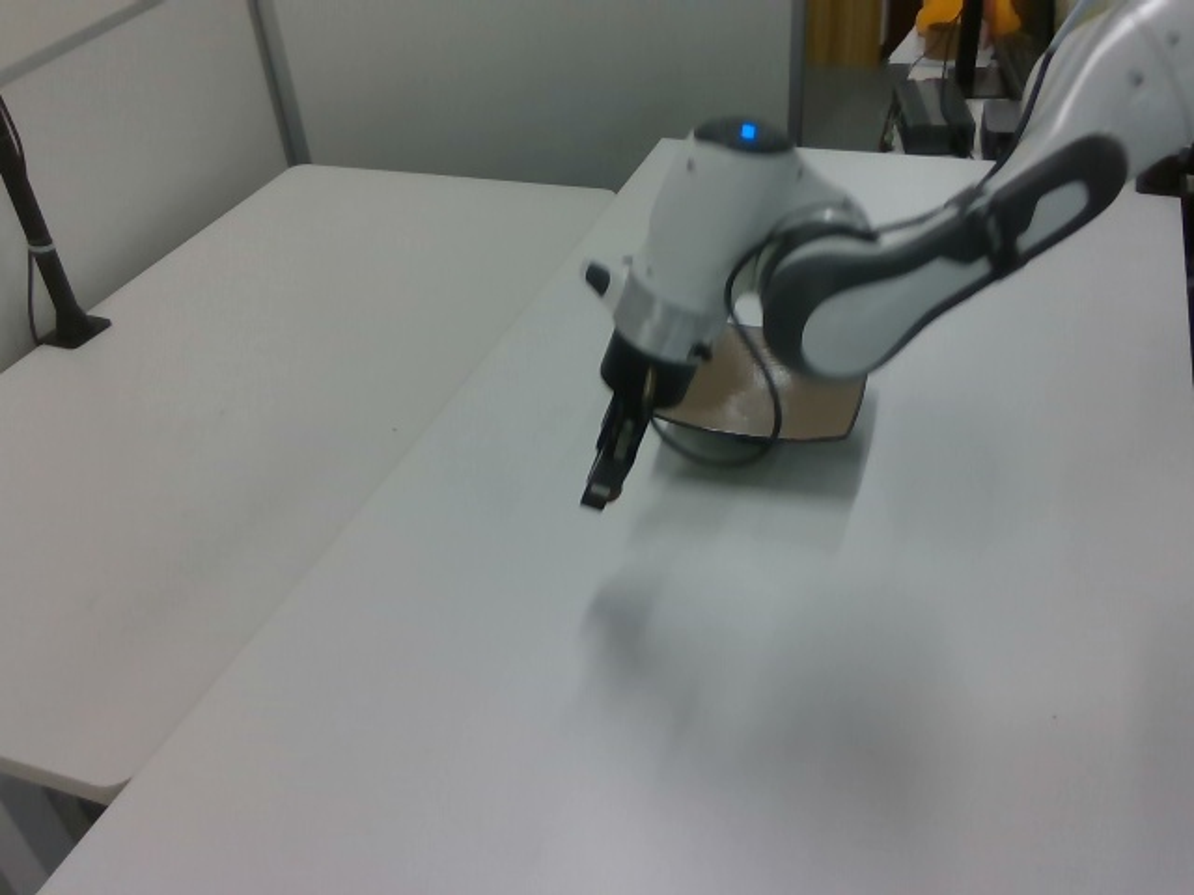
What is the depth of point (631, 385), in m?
0.90
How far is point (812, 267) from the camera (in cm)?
76.7
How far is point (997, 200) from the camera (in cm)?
74.0
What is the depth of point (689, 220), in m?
0.81
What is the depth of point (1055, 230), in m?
0.76
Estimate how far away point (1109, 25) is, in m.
0.76
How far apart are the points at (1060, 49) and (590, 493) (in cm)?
49.3
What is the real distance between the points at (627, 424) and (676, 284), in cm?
13.5
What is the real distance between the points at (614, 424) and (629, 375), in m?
0.05
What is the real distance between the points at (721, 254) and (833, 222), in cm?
8.2
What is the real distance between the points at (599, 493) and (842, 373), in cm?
27.1
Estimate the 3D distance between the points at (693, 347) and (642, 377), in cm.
4.9
